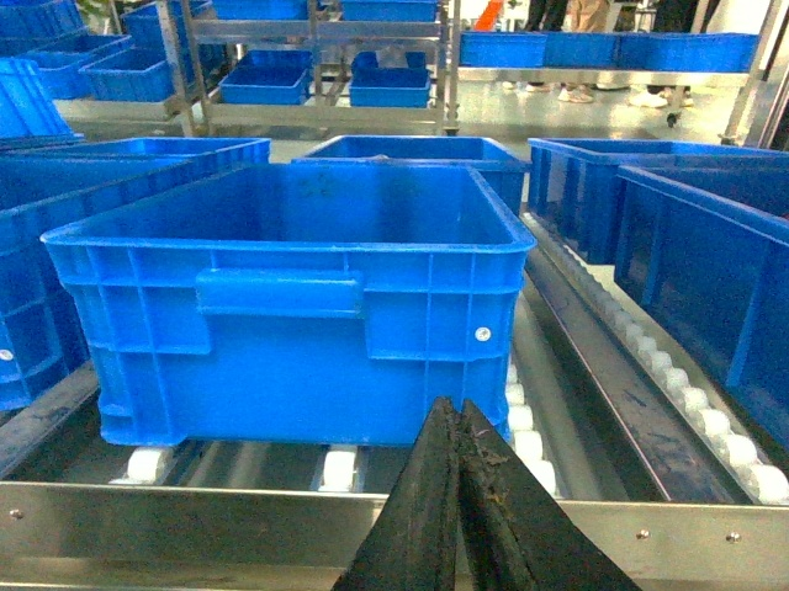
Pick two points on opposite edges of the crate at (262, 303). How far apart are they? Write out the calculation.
Real span ≈ 29.3 cm
Opposite edges: (77, 303), (514, 303)
Span in pixels = 514 - 77 = 437 px
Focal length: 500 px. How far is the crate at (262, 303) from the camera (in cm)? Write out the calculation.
Distance = focal length × real span / span in pixels = 500 × 29.3 / 437 = 33.5 cm
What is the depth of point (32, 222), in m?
0.402
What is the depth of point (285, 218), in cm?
72.4
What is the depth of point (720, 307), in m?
0.484
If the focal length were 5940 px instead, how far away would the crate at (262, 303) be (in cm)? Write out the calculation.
Distance = focal length × real span / span in pixels = 5940 × 29.3 / 437 = 398.3 cm
